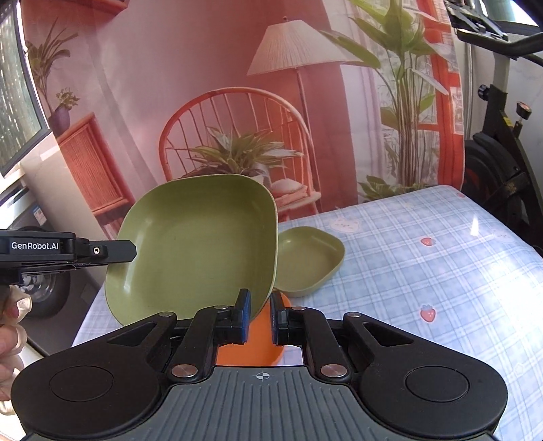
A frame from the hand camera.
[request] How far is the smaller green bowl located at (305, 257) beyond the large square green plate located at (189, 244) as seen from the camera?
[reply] About 0.245 metres.
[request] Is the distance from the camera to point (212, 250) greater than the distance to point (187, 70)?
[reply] No.
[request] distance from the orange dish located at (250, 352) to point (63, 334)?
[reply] About 1.313 metres.
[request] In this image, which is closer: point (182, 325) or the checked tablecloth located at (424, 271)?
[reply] Point (182, 325).
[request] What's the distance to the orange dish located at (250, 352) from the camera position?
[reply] About 0.331 metres.
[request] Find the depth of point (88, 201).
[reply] About 0.704 metres.
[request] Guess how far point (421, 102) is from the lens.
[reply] About 0.516 metres.
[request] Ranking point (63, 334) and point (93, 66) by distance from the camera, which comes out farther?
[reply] Point (63, 334).
